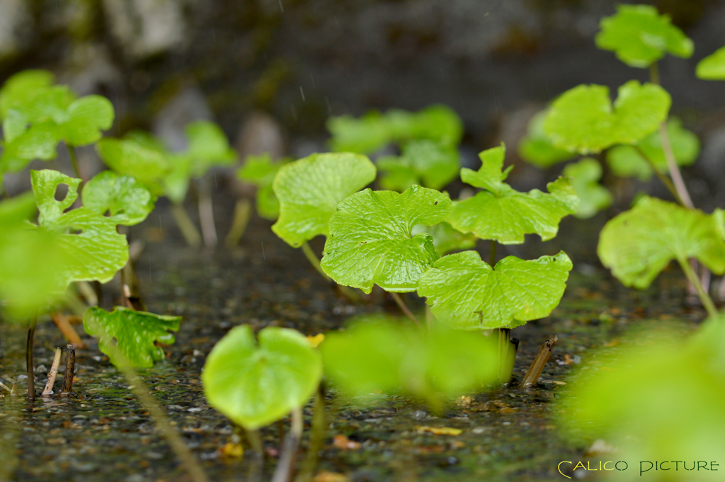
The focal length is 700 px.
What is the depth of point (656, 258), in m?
0.377
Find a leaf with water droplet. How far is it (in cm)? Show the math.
Location: (493, 290)
Endpoints: (419, 294), (566, 284)
Apparent size = √((566 − 419)² + (294 − 284)²) = 147 px
Real size ≈ 6.6 cm
Depth = focal length × real size ÷ apparent size = 700 × 6.6 ÷ 147 = 31.4 cm
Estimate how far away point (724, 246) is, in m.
0.363
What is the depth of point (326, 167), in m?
0.371
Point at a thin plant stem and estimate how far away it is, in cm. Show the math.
Location: (30, 359)
Endpoints: (30, 399), (33, 317)
Apparent size = √((33 − 30)² + (399 − 317)²) = 82 px
Real size ≈ 3.9 cm
Depth = focal length × real size ÷ apparent size = 700 × 3.9 ÷ 82 = 33.3 cm
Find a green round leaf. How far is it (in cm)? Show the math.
Location: (408, 360)
Endpoints: (323, 354), (495, 364)
Apparent size = √((495 − 323)² + (364 − 354)²) = 172 px
Real size ≈ 6.8 cm
Depth = focal length × real size ÷ apparent size = 700 × 6.8 ÷ 172 = 27.7 cm
